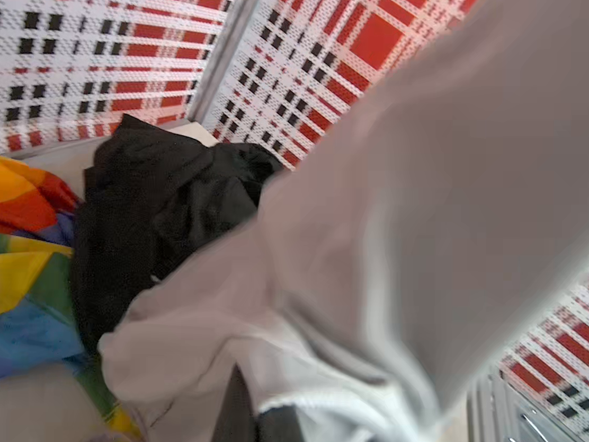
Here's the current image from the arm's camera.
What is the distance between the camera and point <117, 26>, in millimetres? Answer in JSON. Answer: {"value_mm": 481}
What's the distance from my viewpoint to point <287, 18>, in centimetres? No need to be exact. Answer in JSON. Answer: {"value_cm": 67}
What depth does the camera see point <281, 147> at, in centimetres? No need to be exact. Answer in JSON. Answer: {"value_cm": 77}
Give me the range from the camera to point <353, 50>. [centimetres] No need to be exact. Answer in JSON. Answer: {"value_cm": 65}
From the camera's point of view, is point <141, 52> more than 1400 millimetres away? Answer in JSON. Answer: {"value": false}
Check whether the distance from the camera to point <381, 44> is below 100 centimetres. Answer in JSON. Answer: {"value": true}
